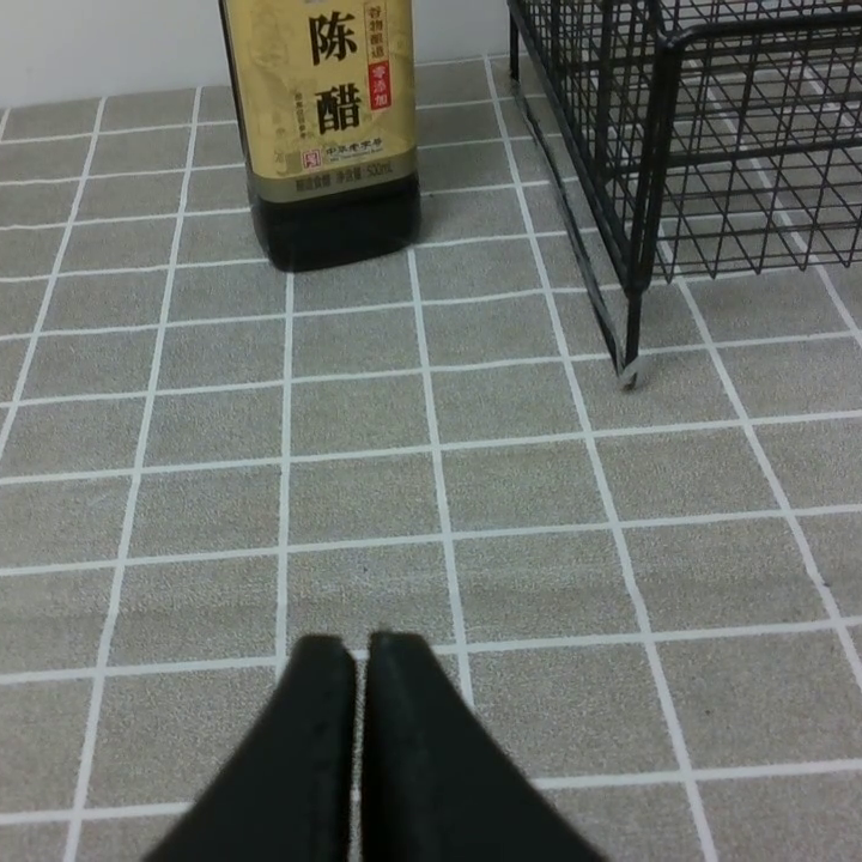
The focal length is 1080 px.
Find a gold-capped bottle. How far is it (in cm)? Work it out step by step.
Pixel: (322, 52)
Endpoints: (240, 136), (414, 127)
Size in pixels = sqrt((414 - 240)**2 + (136 - 127)**2) = 174 px
True size ~ 6.1 cm
Distance from the camera = focal length * true size / size in pixels = 1080 * 6.1 / 174 = 37.9 cm
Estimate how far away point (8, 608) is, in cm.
30.2
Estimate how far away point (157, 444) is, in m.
0.350
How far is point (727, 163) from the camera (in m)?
0.452
